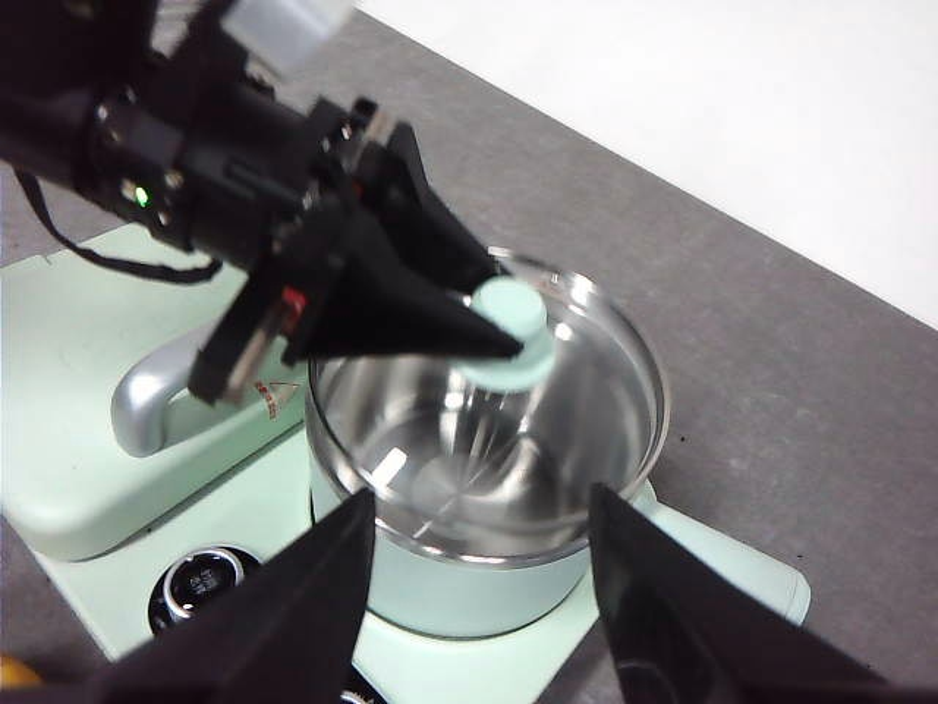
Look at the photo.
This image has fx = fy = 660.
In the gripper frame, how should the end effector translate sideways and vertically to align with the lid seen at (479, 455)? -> 1 mm to the left / 110 mm down
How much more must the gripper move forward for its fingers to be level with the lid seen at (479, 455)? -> about 207 mm
